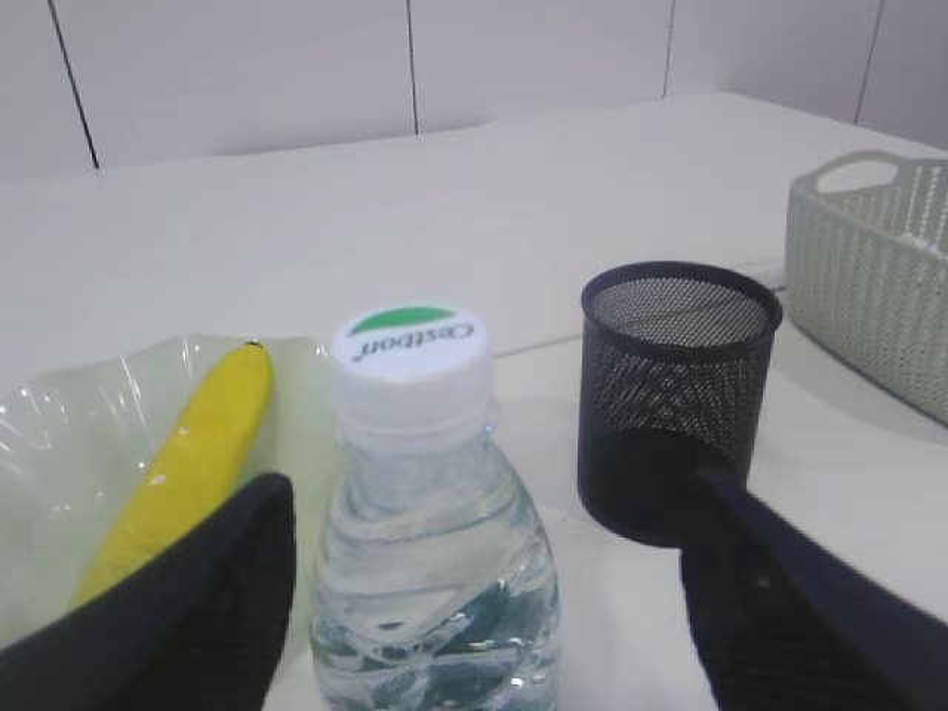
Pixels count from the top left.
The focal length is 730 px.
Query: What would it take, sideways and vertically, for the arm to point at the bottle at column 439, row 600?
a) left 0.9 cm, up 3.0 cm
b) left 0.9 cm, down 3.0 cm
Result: b
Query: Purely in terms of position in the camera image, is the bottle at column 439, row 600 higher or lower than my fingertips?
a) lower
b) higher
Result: a
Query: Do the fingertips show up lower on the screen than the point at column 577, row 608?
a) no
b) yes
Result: a
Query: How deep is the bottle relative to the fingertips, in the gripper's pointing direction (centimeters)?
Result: 1.6 cm
